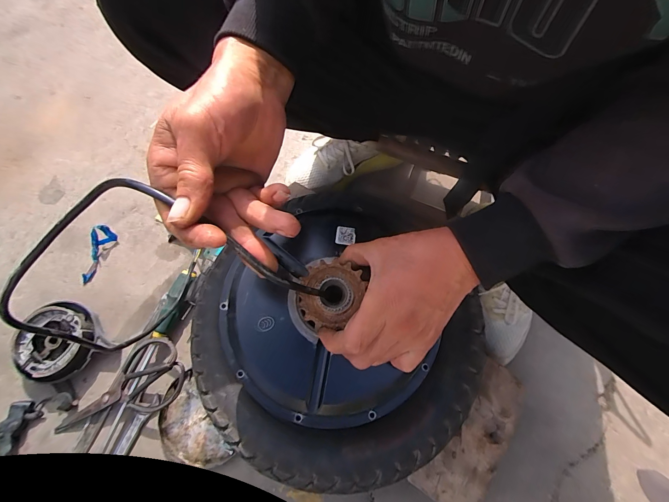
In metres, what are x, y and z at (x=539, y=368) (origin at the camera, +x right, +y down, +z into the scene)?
(0.334, 0.191, 0.521)

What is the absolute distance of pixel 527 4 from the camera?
0.668ft

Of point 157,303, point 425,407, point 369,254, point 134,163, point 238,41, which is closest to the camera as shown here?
point 238,41

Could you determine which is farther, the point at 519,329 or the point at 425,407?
the point at 519,329

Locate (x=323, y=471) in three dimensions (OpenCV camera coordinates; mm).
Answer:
(-11, 236, 342)

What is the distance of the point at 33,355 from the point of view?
49.7 centimetres

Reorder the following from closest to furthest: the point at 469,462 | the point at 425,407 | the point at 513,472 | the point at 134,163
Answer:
the point at 425,407 < the point at 469,462 < the point at 513,472 < the point at 134,163

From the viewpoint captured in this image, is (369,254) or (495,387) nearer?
(369,254)

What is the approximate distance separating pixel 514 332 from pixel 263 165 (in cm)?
46.3

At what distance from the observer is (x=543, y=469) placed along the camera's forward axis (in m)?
0.481

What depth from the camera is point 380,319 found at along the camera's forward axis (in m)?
0.246

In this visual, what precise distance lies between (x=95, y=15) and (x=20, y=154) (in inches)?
19.65

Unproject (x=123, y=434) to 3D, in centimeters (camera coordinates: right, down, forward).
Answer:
(-32.4, 28.1, 49.2)

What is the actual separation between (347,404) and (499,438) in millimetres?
236

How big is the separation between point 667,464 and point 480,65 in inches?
25.78

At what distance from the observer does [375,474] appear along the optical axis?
33.9cm

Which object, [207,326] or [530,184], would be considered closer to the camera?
[530,184]

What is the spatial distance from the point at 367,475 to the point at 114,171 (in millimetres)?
707

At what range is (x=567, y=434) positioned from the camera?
49.4 cm

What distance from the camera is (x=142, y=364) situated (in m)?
0.518

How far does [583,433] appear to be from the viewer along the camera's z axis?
49.5 centimetres

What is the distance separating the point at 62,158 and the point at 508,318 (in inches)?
35.43

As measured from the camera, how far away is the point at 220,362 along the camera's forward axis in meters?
0.381
